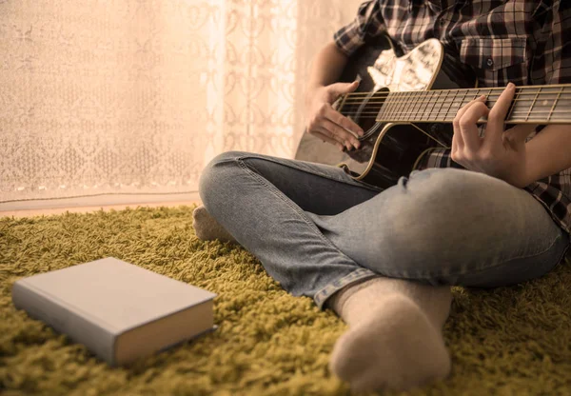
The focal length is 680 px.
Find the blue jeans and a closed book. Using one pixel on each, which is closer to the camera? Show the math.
Blue jeans: at (380, 226), depth ≈ 104.3 cm
Closed book: at (117, 308), depth ≈ 94.0 cm
Compare the depths: 94.0 < 104.3
Closer: closed book
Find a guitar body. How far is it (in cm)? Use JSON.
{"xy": [385, 138], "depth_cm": 136.7}
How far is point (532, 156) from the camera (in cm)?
114.4
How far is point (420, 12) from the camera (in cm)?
146.3
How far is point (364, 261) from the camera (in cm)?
107.3
